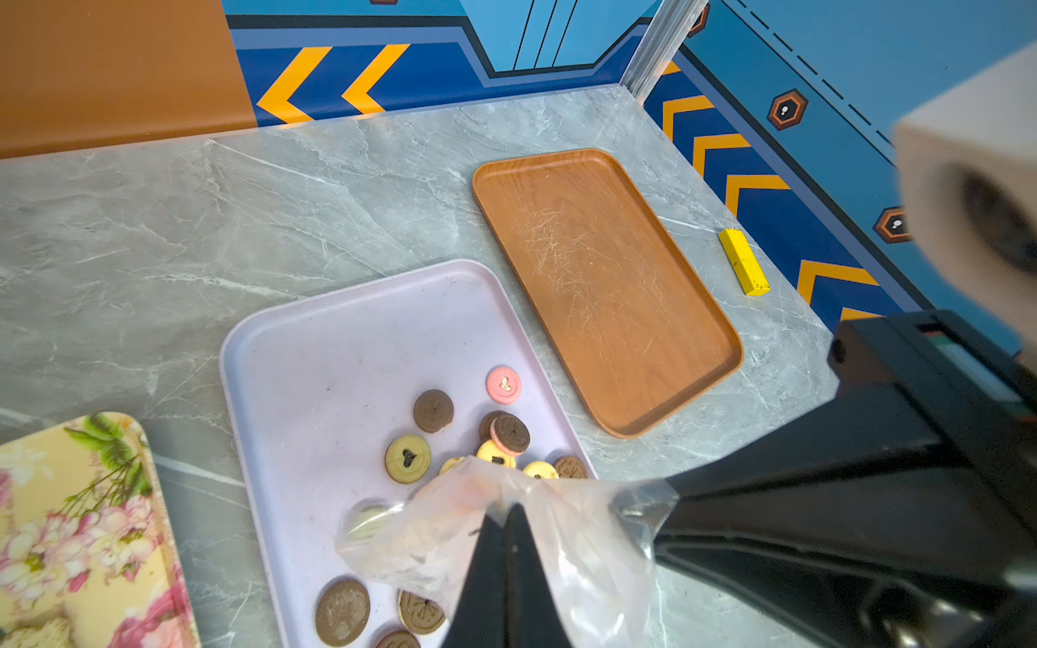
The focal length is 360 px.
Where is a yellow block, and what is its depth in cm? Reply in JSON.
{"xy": [732, 239], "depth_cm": 48.1}
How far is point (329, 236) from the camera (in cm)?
32.4
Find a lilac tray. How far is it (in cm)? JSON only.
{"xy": [329, 363], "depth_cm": 27.5}
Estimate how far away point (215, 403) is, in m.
0.245
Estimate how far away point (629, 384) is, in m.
0.348
